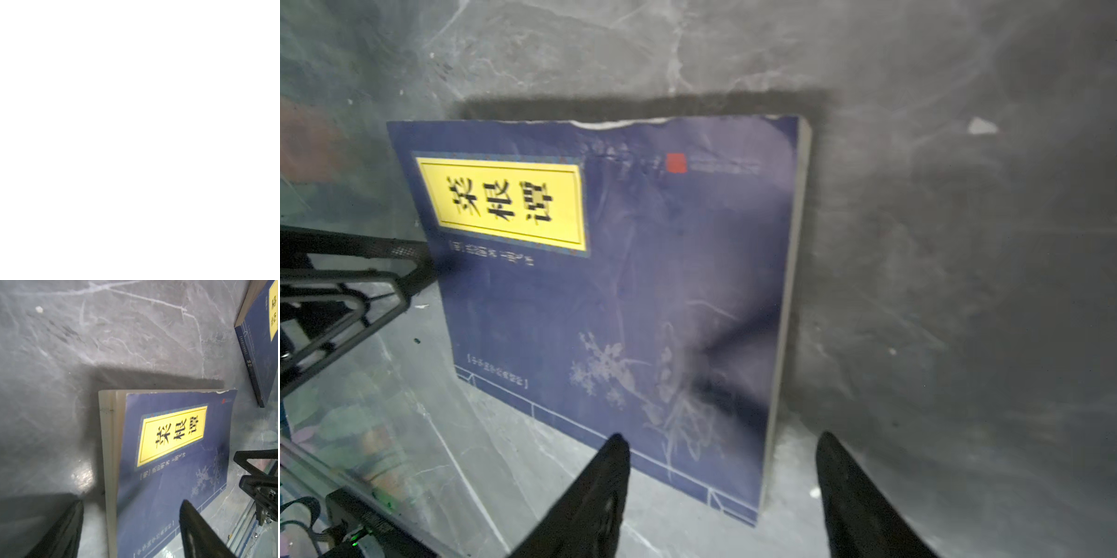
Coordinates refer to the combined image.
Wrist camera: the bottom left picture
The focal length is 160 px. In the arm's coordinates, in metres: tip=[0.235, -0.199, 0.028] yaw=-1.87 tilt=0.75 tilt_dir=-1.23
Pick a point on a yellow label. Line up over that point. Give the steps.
Yellow label: pixel (171, 448)
Spot straight below the gripper: (124, 505)
Gap right in the image ≈ 0.045 m
Gap up in the image ≈ 0.027 m
Image right, in the arm's axes = (cos(yaw), sin(yaw)) = (cos(-1.87), sin(-1.87)) = (-0.295, -0.956)
Image up, in the arm's axes = (-sin(yaw), cos(yaw)) = (0.956, -0.295)
Move = gap right * image right + gap up * image up = 0.045 * (-0.295, -0.956) + 0.027 * (0.956, -0.295) = (0.013, -0.051) m
Target = tip + move = (0.235, -0.199) + (0.013, -0.051) = (0.248, -0.250) m
Length of the move = sqrt(0.013^2 + (-0.051)^2) = 0.053 m
Lined up already (within 0.02 m)? 0.053 >= 0.02, so no
